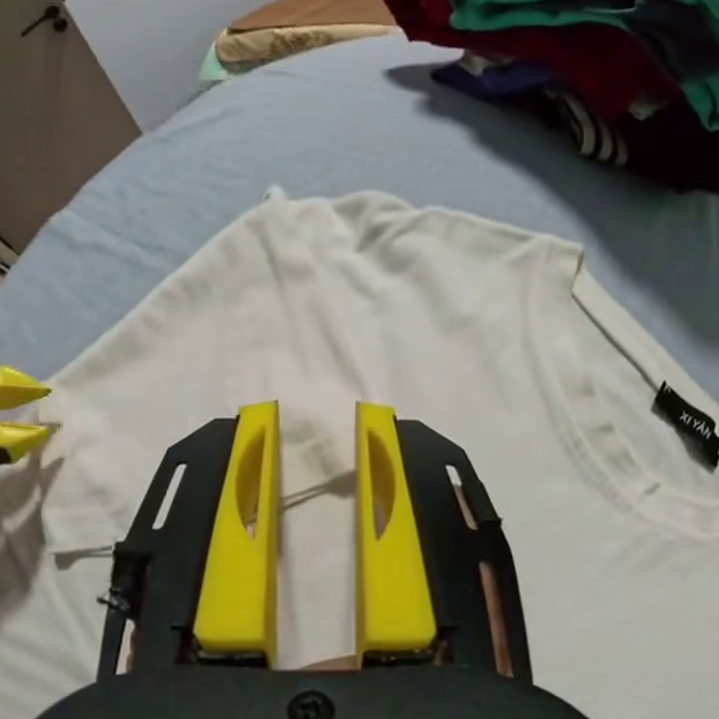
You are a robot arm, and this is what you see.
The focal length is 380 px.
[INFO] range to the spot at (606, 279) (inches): 9.1
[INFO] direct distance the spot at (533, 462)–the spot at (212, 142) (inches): 16.0
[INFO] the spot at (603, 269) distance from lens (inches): 9.3
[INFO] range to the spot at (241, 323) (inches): 8.8
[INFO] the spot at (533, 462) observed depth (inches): 7.0
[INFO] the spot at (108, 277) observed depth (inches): 10.8
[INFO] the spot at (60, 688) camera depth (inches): 5.0
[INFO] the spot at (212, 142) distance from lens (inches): 13.8
